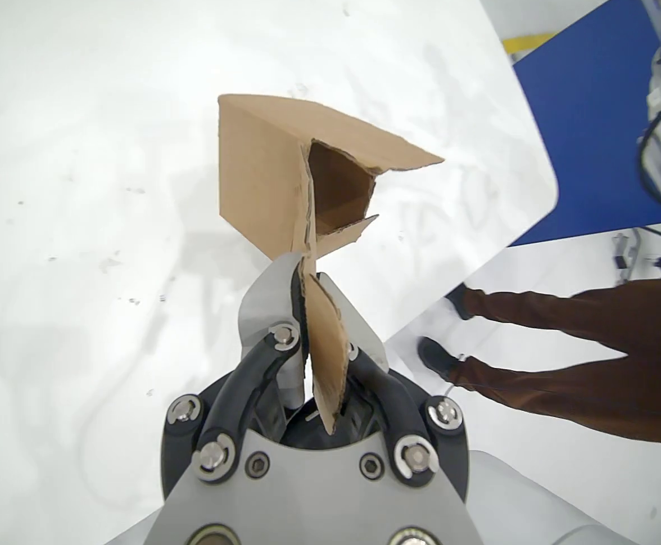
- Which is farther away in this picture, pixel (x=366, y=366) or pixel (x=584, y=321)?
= pixel (x=584, y=321)
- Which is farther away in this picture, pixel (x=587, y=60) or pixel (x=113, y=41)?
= pixel (x=587, y=60)
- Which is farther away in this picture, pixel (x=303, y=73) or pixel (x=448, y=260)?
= pixel (x=448, y=260)
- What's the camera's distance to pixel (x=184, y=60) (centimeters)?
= 23.4
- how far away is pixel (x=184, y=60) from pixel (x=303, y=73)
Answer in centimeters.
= 12.0
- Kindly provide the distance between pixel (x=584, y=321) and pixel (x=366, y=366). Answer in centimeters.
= 98.5
